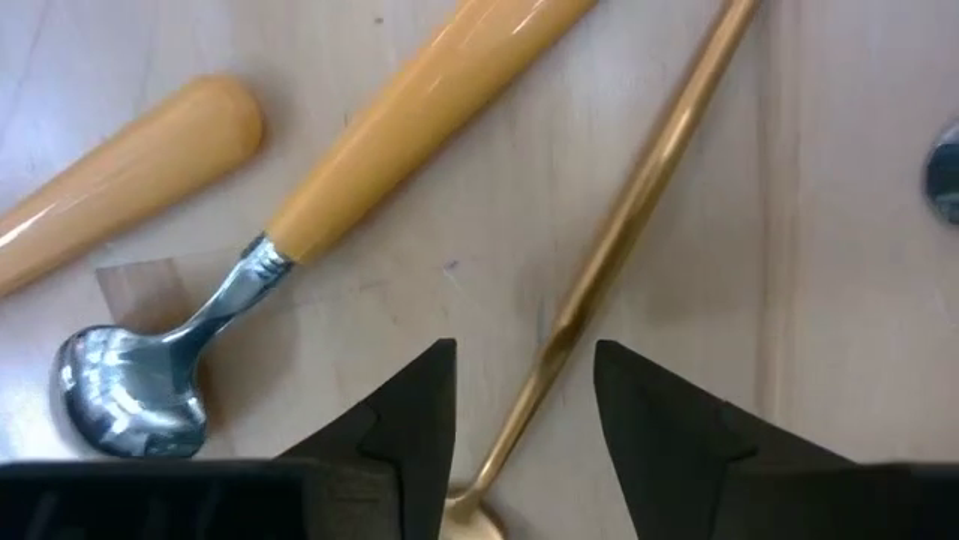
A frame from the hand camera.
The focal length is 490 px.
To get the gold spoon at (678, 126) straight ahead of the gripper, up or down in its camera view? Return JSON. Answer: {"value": "up"}
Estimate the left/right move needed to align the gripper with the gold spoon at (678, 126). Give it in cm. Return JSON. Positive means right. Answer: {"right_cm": 3.1}
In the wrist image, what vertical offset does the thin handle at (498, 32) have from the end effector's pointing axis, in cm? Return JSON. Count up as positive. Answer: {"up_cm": 6.8}
